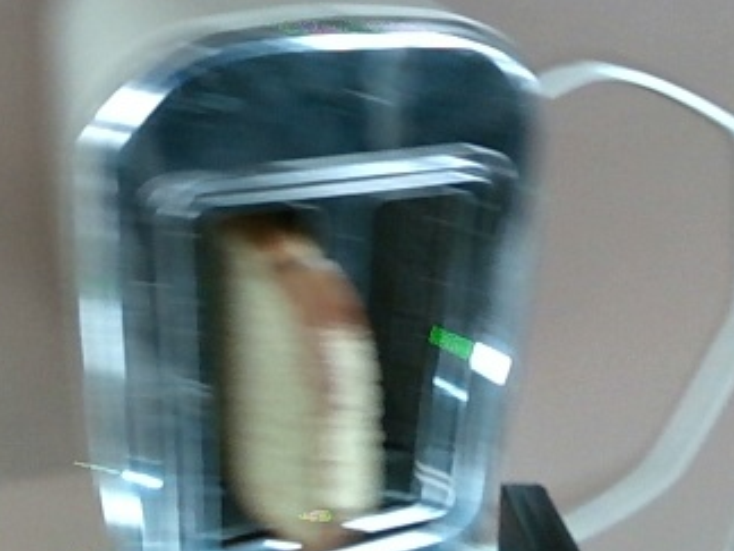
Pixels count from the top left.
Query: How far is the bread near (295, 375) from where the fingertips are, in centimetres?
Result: 10.4cm
